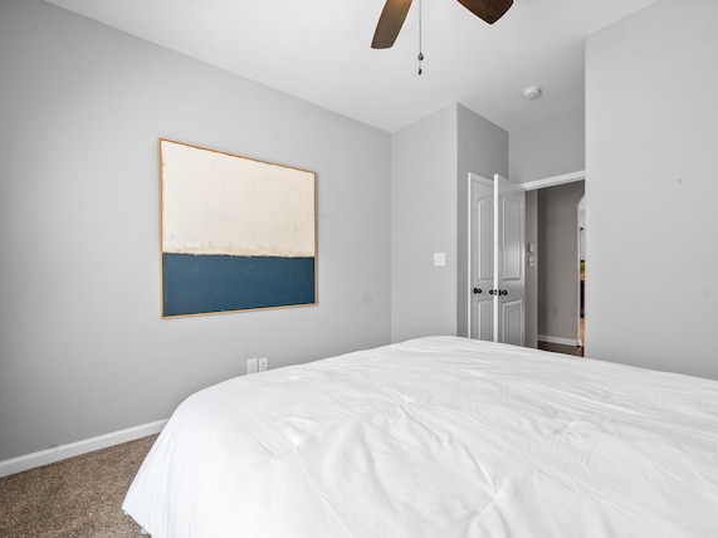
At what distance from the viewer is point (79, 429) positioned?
1.87 m

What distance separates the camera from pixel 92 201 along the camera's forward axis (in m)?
1.91

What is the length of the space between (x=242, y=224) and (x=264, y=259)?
0.32m

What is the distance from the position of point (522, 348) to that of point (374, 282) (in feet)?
6.10

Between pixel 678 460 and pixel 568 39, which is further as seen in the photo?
pixel 568 39

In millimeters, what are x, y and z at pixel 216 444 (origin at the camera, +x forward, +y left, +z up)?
(776, 333, -412)

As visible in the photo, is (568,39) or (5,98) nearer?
(5,98)

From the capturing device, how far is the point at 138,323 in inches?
80.9

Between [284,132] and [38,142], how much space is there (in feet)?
5.01

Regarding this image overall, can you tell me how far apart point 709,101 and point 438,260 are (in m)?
1.91

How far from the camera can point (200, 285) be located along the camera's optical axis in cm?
227

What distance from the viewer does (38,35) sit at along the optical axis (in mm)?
1780

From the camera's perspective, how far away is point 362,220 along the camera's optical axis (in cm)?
325

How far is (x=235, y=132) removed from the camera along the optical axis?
8.05 ft

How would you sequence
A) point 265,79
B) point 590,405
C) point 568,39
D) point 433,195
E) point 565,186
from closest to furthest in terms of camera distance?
point 590,405 → point 568,39 → point 265,79 → point 433,195 → point 565,186

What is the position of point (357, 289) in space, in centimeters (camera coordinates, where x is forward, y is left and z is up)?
(320, 1, -20)

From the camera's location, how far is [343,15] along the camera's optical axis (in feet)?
6.33

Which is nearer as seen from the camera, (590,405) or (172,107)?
(590,405)

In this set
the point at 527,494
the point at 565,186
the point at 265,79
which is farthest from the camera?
the point at 565,186

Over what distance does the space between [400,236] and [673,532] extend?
9.91 feet

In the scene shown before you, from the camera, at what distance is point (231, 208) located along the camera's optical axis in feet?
7.84

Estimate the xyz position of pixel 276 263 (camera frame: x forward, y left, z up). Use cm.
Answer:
(264, 66, 5)

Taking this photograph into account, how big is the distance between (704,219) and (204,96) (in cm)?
311
